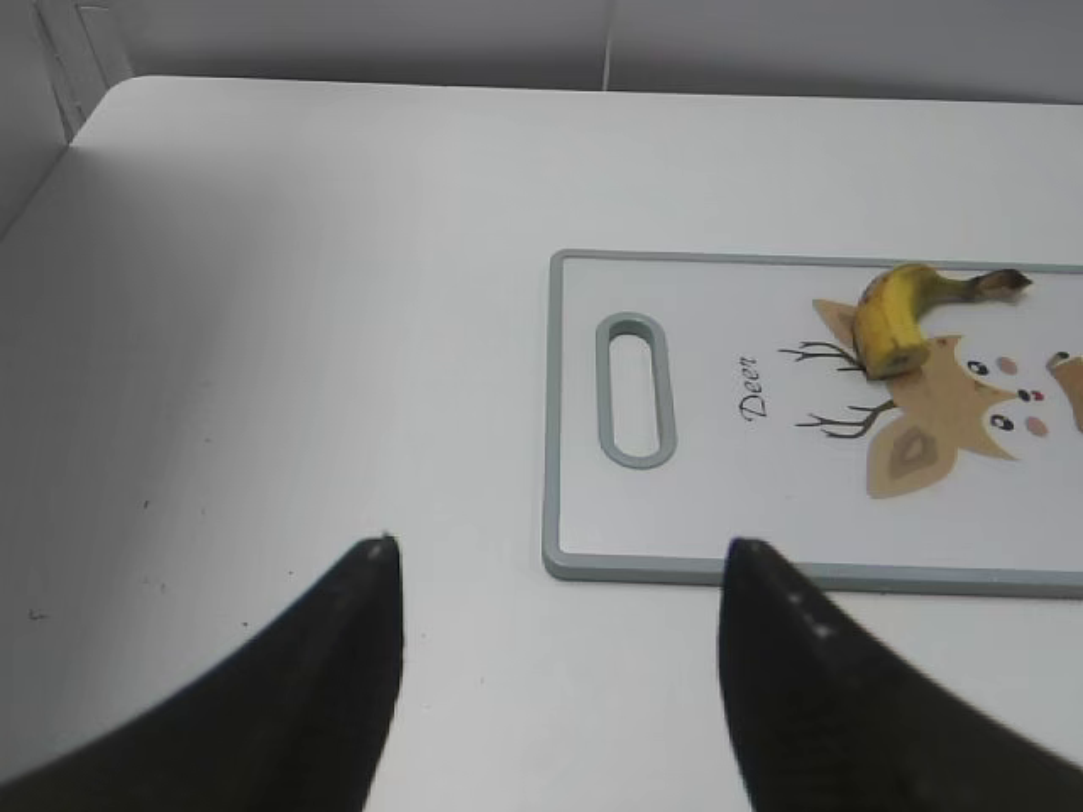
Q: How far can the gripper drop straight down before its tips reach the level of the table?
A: 23.6 centimeters
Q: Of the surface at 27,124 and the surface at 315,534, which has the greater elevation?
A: the surface at 27,124
